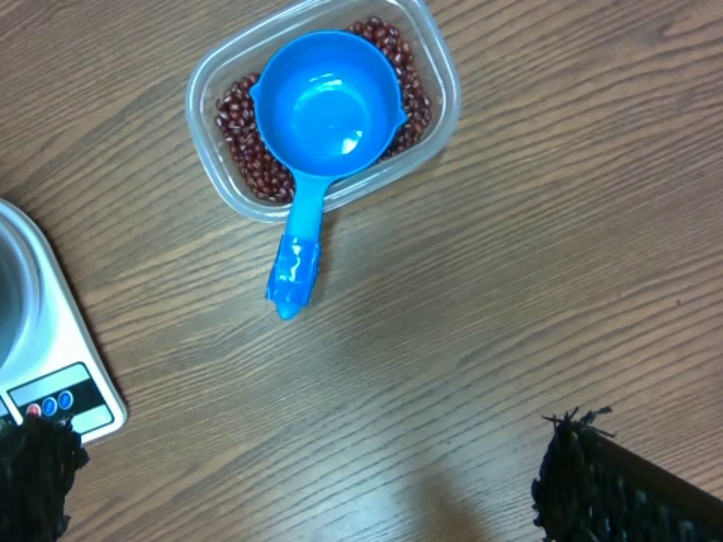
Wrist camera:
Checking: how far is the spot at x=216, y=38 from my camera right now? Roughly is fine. 35cm
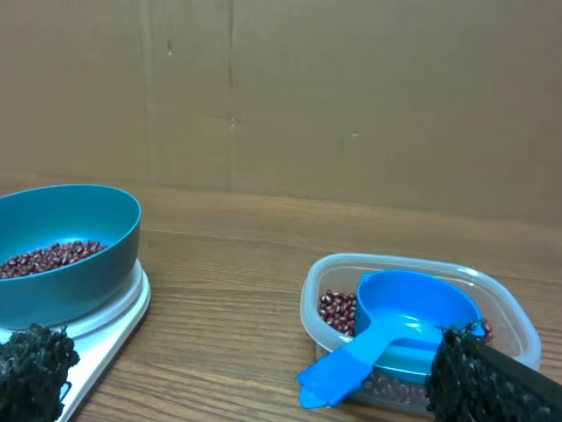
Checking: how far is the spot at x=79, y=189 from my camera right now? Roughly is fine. 38cm
